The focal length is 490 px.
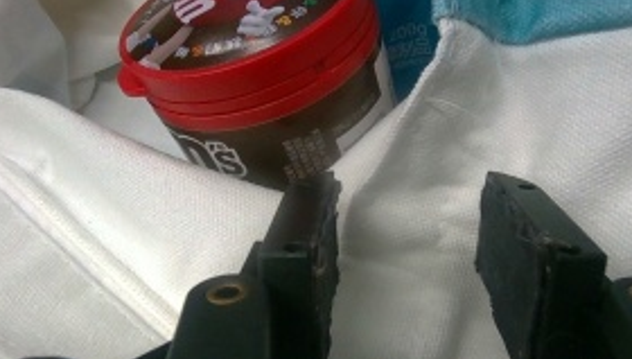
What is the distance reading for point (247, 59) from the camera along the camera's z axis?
105 mm

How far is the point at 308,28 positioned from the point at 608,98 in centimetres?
7.0

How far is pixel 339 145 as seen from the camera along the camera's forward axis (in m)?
0.105

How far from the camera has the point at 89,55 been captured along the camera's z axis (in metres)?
0.262

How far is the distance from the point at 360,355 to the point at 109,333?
7.0cm

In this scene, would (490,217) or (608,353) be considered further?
(490,217)

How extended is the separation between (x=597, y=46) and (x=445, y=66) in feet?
0.149

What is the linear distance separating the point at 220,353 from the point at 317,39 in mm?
70

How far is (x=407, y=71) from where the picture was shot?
0.172 m

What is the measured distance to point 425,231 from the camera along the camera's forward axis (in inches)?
4.09

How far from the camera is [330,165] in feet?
0.361

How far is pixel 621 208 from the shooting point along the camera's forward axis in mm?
89

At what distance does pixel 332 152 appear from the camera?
0.106 metres

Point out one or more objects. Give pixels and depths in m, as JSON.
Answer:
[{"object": "white cloth", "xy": [414, 296], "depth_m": 0.097}, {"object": "jar", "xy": [256, 59], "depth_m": 0.105}]

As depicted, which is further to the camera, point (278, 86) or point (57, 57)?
point (57, 57)

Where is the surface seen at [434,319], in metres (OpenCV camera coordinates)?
(0.023, 0.028, 0.094)

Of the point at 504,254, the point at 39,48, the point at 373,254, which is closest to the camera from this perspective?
the point at 504,254

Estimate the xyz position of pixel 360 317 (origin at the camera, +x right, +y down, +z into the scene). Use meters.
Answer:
(0.009, 0.027, 0.094)
